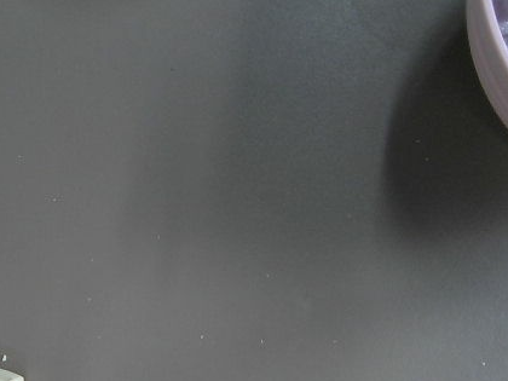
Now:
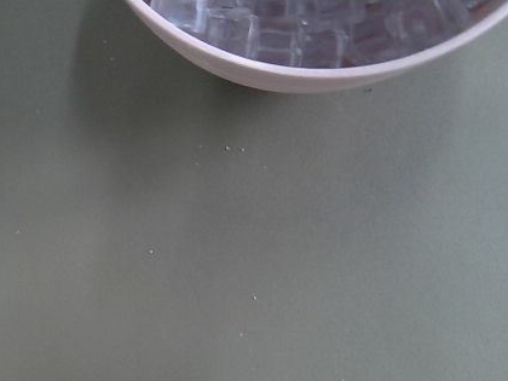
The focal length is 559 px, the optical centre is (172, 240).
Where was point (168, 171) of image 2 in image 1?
[498, 277]
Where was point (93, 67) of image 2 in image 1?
[408, 168]
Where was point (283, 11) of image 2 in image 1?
out of view
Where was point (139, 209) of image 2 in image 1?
[467, 318]
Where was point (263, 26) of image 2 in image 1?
out of view
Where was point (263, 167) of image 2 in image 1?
out of view
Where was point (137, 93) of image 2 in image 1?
[458, 195]
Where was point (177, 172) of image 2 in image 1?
[507, 279]
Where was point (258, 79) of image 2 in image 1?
out of view
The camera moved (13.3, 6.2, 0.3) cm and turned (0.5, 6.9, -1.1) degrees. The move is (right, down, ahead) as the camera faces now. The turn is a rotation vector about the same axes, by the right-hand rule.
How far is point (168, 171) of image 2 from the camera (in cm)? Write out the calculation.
In image 1: (498, 277)
Lens distortion: small
With the camera's turn undone = (498, 277) rotated by (-0.5, -6.9, 1.1) degrees = (413, 285)
Shift in x = 413 - 168 = 245 px
Pixels from centre = 413 - 172 = 241 px
Depth = (focal length · move right - pixels from centre · move ahead) / shift = (559 · 13.3 - 241 · 0.3) / 245 = (7434.7 - 72.3) / 245 = 7362.4 / 245 = 30.1 cm
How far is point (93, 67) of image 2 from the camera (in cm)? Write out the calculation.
In image 1: (408, 168)
Lens distortion: small
With the camera's turn undone = (408, 168) rotated by (-0.5, -6.9, 1.1) degrees = (333, 180)
Shift in x = 333 - 93 = 240 px
Pixels from centre = 333 - 172 = 161 px
Depth = (focal length · move right - pixels from centre · move ahead) / shift = (559 · 13.3 - 161 · 0.3) / 240 = (7434.7 - 48.3) / 240 = 7386.4 / 240 = 30.8 cm
